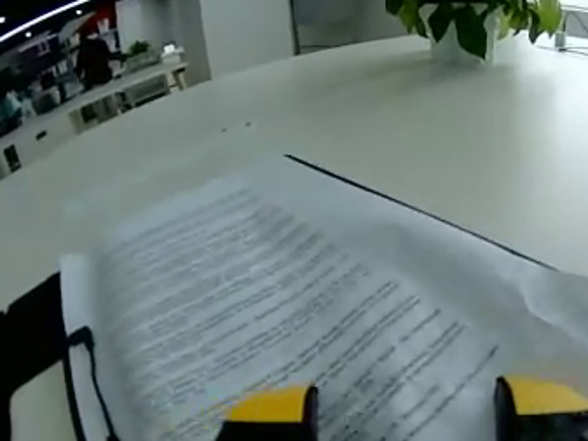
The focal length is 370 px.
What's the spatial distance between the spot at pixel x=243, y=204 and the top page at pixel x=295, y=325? approx. 12.7 cm
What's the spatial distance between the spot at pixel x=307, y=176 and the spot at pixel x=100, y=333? approx. 18.7 cm
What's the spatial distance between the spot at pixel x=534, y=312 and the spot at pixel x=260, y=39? approx. 296.7 cm
